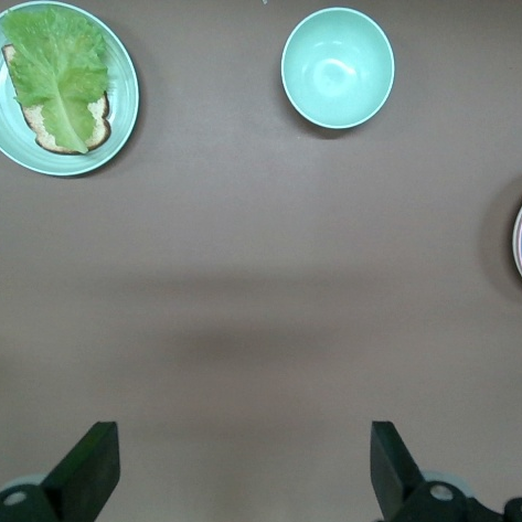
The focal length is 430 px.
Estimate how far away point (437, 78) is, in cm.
55.8
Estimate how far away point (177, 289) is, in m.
0.586
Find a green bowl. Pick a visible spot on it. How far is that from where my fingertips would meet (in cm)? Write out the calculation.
Where the fingertips would meet: at (245, 431), depth: about 16.4 cm
Green bowl: at (337, 57), depth: about 53.5 cm
Ahead = object depth - fingertip depth = 53.5 - 16.4 = 37.1 cm
Right of the fingertips: about 9.1 cm
Down from the fingertips: about -32.8 cm
Total distance = sqrt(ahead^2 + right^2 + down^2) = sqrt(37.1^2 + 9.1^2 + (-32.8)^2) = 50.3 cm
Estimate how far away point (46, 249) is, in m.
0.568
